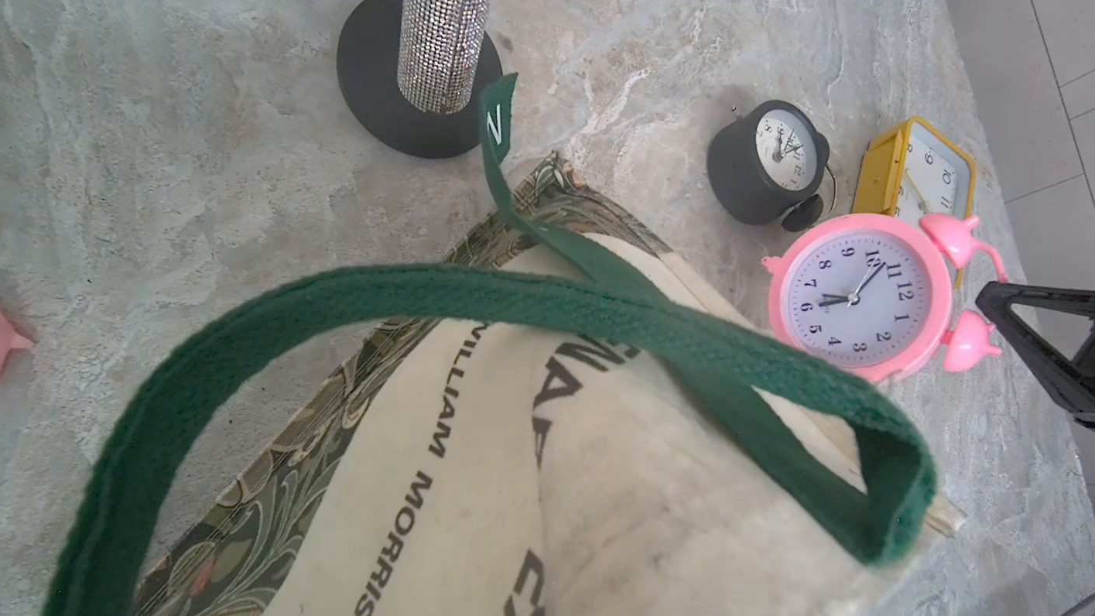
- Looking through the camera, how would the black twin-bell alarm clock located at (766, 155) have to move, left/right, up/down and forward/back, to end up at the pink clock located at (859, 290)? Measure in millimetres. Roughly is fine.
= right: 37; down: 110; back: 70
- Is the black twin-bell alarm clock located at (766, 155) narrow enough for the fingers, given they open to 200 millimeters?
= yes
